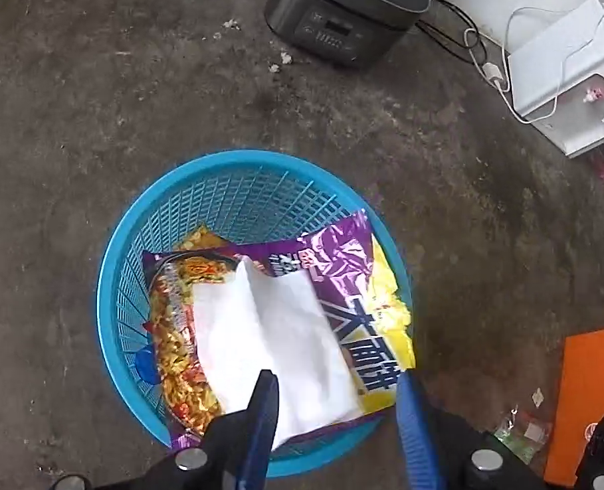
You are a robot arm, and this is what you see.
please estimate depth for the spot at pixel column 394, row 267
Measure in millimeters. Tell me briefly.
Roughly 336 mm.
Is the spot at pixel column 74, row 401 nearer the camera than the spot at pixel column 411, row 212 is? Reply YES or NO.
YES
Tell me the distance from the viewpoint to the spot at pixel column 60, row 384. Measure in millimeters. Tell me briefly.
The depth is 390 mm.
How far from the camera would you say the spot at pixel column 438, row 384 is? Measure in millimeters. Tell me briefly.
583 mm from the camera.
What's the range from the camera to the spot at pixel column 361, row 184? Measure in millimeters. Tell me briefly.
The depth is 635 mm.
In this picture, how far from the camera is the spot at pixel column 466, row 316? Measure in millimeters. Tell me briefly.
Approximately 643 mm.
